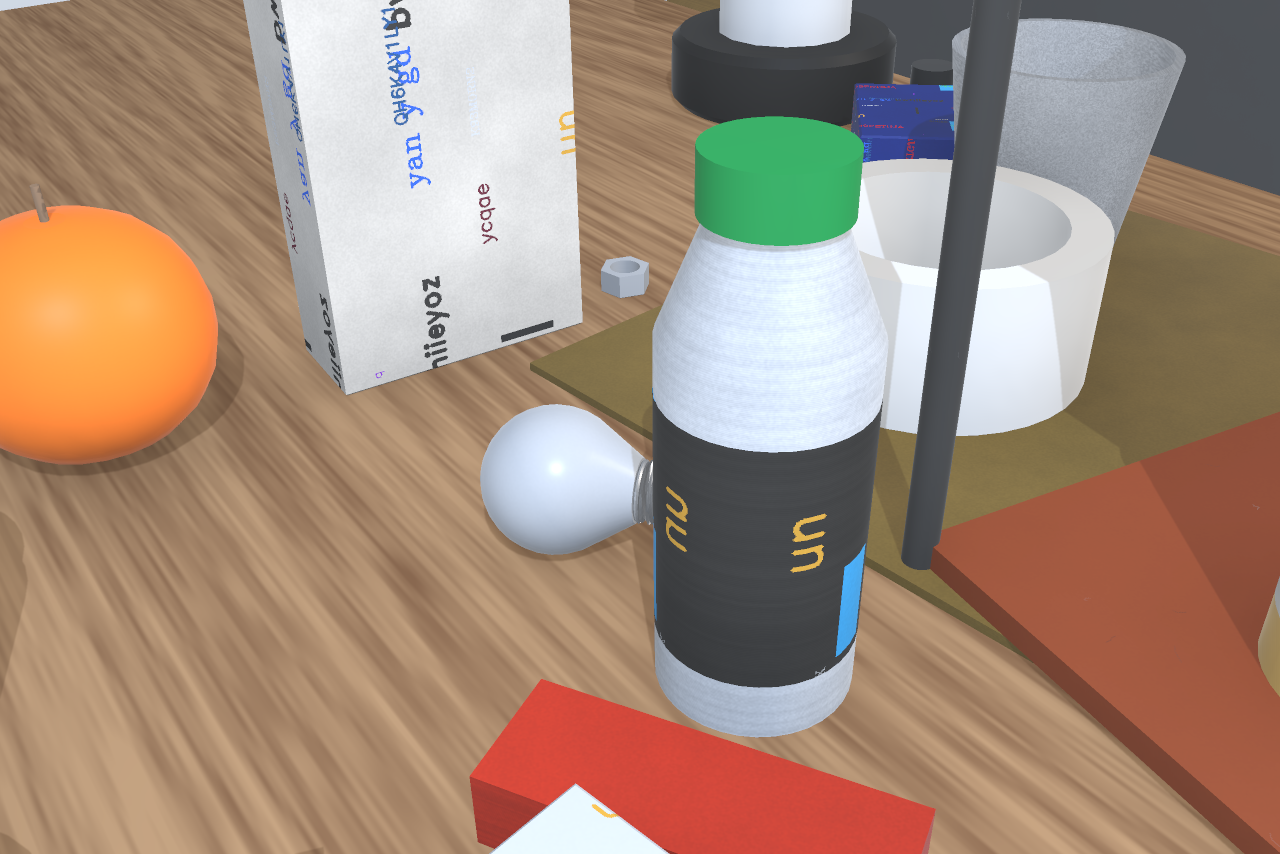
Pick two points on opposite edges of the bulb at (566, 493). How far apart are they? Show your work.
True size ≈ 3.7 cm
Edges: (566, 405), (566, 553)
Size in the image = 553 - 405 = 148 px
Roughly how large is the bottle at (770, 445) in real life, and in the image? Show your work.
True size ≈ 13.1 cm
Edges: (770, 117), (770, 736)
Size in the image = 736 - 117 = 619 px
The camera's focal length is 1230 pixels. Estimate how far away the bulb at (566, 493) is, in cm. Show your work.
Depth = focal length · true size / size in the image = 1230 · 3.7 / 148 = 30.8 cm
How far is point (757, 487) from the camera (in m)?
0.233
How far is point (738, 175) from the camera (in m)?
0.210
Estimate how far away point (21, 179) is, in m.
0.555
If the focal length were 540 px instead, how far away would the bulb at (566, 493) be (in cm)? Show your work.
Depth = focal length · true size / size in the image = 540 · 3.7 / 148 = 13.5 cm
